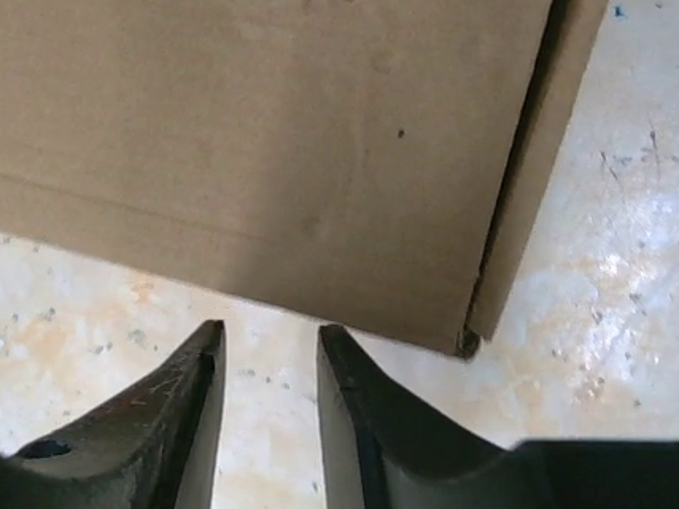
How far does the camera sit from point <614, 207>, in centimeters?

Approx. 16.3 centimeters.

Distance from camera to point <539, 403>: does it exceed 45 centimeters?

No.

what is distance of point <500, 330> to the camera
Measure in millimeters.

Approx. 176 millimeters.

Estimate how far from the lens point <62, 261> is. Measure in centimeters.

Approx. 20.0 centimeters.

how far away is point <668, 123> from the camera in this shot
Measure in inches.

Approx. 6.1 inches.

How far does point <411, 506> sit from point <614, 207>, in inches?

Approx. 4.9 inches.

